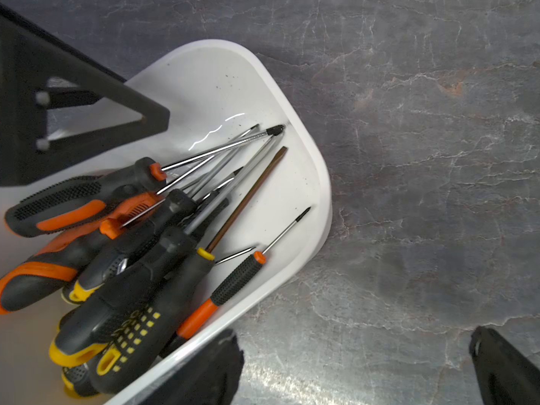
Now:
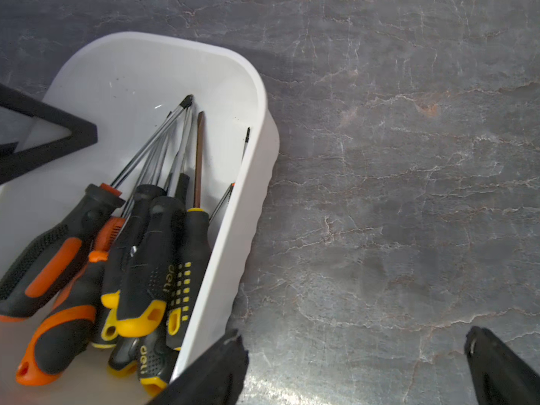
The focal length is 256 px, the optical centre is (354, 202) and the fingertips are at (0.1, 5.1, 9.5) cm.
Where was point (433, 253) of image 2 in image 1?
[459, 248]
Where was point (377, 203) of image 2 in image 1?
[396, 193]
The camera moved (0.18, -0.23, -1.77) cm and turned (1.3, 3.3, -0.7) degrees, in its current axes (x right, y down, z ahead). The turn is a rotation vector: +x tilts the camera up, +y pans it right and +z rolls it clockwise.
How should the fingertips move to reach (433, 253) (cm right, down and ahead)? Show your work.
Same point in image 1: (459, 248)
Lens distortion: small
With the camera's turn undone = (459, 248) rotated by (-1.3, -3.3, 0.7) degrees = (442, 254)
Disparity in x = 442 - 433 = 9 px, too small to triangulate
Depth by eye ≈ 21.2 cm
Right of the camera ≈ 6.6 cm
Down from the camera ≈ 4.0 cm
From the fingertips = (right, down, depth) - fingertips = (6.6, 4.0, 21.2) - (0.1, 5.1, 9.5) = (6.5, -1.1, 11.7) cm
Between the fingers? no
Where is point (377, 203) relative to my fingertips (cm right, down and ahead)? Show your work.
Same point in image 1: (396, 193)
Lens distortion: small
With the camera's turn undone = (396, 193) rotated by (-1.3, -3.3, 0.7) degrees = (381, 199)
Disparity in x = 381 - 377 = 4 px, too small to triangulate
Depth by eye ≈ 22.2 cm
Right of the camera = (x - centre x) * depth / focal length = (377 - 354) * 22.2 / 256 = 2.0 cm
Down from the camera = (y - centre y) * depth / focal length = (203 - 202) * 22.2 / 256 = 0.1 cm
From the fingertips = (right, down, depth) - fingertips = (2.0, 0.1, 22.2) - (0.1, 5.1, 9.5) = (1.9, -5.0, 12.7) cm
Between the fingers? no
